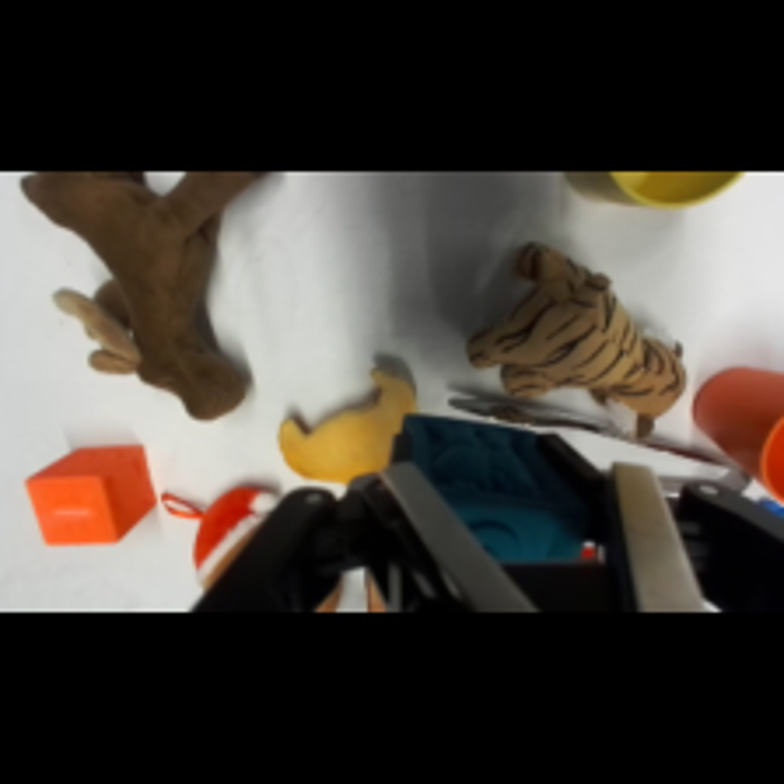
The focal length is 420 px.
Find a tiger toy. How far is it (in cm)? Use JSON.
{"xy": [582, 344], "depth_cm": 24.0}
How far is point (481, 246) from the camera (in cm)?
29.2
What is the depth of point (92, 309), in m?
0.25
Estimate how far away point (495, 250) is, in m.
0.29
